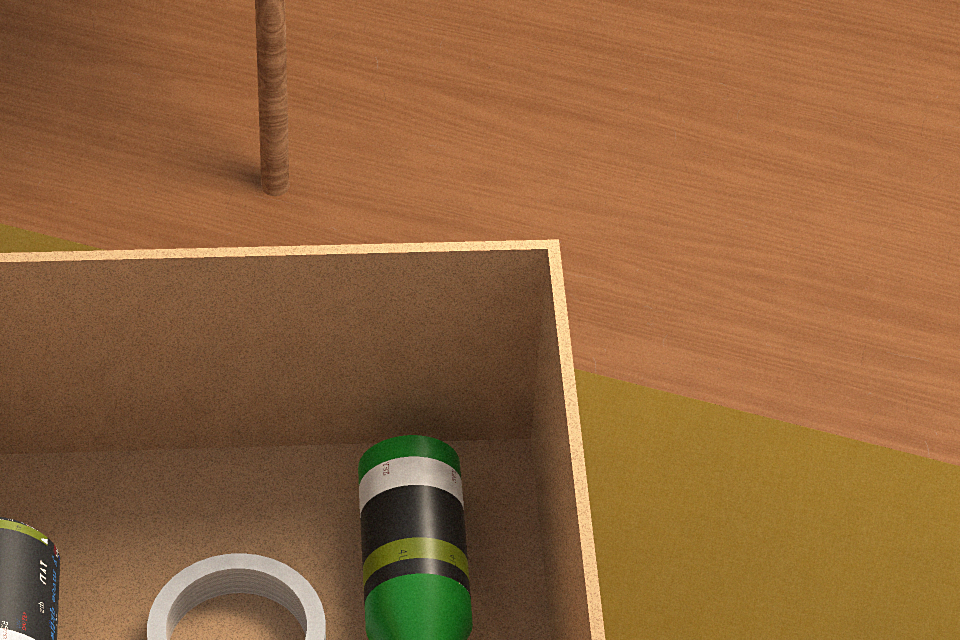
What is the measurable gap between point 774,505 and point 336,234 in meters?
1.145

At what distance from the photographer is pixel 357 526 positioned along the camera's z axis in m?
1.506

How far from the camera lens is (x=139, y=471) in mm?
1524

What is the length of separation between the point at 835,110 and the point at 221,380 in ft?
4.557

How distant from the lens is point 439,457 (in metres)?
1.473

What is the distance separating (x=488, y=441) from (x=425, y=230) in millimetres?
1091

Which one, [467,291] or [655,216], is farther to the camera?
[655,216]

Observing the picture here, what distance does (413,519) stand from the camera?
1.439m

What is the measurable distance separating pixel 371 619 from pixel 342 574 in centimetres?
7.1

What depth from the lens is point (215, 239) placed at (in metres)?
2.607

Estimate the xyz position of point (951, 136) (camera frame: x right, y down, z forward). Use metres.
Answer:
(0.486, -0.189, 2.738)

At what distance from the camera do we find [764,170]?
2.697m

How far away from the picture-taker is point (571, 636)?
4.445 ft

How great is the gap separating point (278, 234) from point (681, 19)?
525mm

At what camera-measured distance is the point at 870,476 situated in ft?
5.082

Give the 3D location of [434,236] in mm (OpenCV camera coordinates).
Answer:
(-45, -82, 2621)

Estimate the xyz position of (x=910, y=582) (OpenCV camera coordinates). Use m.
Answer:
(0.243, 0.148, 1.502)

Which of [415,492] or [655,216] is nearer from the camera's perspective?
[415,492]

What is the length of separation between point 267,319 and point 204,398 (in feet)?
0.254

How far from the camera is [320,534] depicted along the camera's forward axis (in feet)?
4.924
